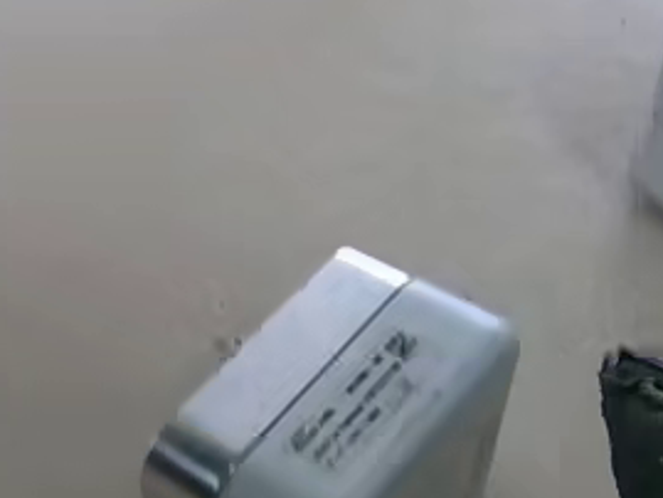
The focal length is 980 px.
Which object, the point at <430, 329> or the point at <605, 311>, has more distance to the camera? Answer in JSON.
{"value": "point at <605, 311>"}
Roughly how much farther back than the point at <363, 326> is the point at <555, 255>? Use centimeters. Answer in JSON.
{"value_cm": 5.9}
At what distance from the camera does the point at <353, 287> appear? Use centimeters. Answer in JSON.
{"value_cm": 11.8}
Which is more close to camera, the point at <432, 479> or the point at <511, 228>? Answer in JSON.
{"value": "point at <432, 479>"}
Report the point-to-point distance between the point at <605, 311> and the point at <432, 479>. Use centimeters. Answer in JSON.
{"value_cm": 6.3}
